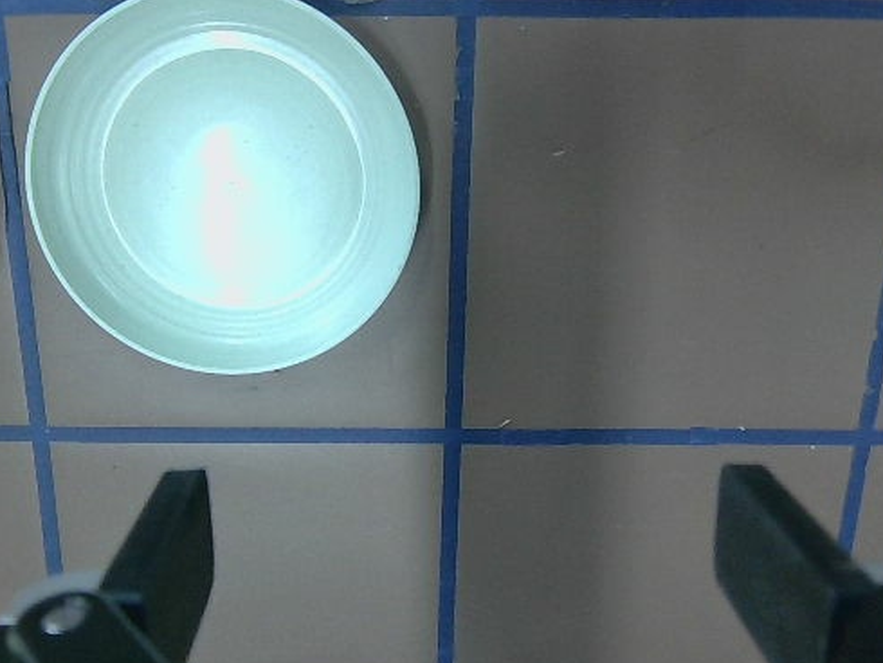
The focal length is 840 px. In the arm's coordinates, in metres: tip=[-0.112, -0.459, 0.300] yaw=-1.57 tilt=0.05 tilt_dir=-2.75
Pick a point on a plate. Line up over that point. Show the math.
Plate: pixel (222, 177)
Spot straight below the gripper: (424, 211)
Offset right in the image ~ -0.106 m
Offset up in the image ~ 0.020 m
Image right, in the arm's axes = (cos(yaw), sin(yaw)) = (cos(-1.57), sin(-1.57)) = (0.001, -1.000)
Image up, in the arm's axes = (-sin(yaw), cos(yaw)) = (1.000, 0.001)
Move = offset right * image right + offset up * image up = -0.106 * (0.001, -1.000) + 0.020 * (1.000, 0.001) = (0.020, 0.106) m
New position = tip + move = (-0.112, -0.459) + (0.020, 0.106) = (-0.092, -0.353) m
Distance to move = sqrt(0.020**2 + 0.106**2) = 0.108 m
Lined up before moving (within 0.02 m)? 0.108 >= 0.02, so no
